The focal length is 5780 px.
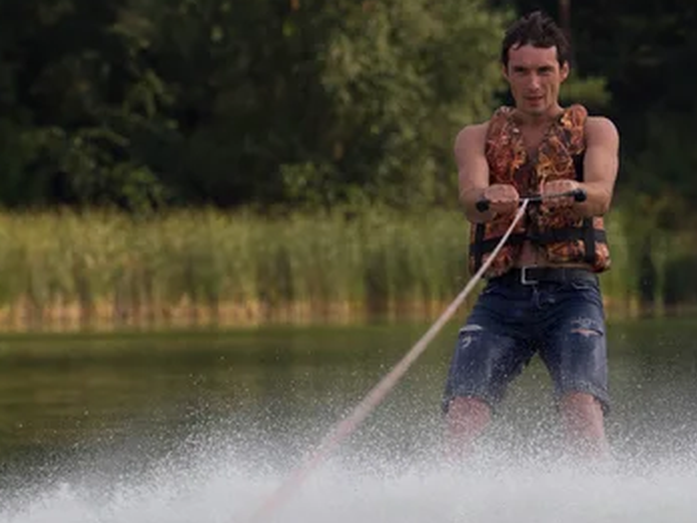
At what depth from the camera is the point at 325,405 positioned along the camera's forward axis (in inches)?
1473

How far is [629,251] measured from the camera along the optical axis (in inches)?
2916

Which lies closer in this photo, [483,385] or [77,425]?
[483,385]

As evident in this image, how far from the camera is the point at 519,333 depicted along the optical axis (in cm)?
1781

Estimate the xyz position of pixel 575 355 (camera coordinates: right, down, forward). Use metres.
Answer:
(0.69, 0.29, 17.58)

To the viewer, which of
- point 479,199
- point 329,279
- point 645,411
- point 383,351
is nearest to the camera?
point 479,199

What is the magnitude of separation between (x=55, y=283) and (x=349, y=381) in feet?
79.0

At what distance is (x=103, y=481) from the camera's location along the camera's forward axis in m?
26.5

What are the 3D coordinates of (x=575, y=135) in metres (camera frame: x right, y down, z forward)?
(0.69, -0.38, 17.63)

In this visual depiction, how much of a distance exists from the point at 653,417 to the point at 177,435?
326 centimetres

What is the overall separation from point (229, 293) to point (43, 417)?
29110 millimetres

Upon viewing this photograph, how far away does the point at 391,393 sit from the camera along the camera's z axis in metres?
40.4

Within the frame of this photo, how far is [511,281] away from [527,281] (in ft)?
0.39

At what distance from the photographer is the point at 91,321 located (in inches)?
2630

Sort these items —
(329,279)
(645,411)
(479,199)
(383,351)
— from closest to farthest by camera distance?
1. (479,199)
2. (645,411)
3. (383,351)
4. (329,279)

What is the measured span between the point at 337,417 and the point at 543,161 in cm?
1757

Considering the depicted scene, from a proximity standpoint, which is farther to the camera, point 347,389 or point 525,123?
point 347,389

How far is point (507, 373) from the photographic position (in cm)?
1780

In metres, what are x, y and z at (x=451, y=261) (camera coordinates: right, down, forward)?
(1.22, 0.00, 68.69)

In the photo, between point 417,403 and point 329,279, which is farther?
point 329,279

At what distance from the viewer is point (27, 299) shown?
66.0 metres

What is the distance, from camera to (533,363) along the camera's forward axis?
172 ft

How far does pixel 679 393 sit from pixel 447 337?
19.3 meters
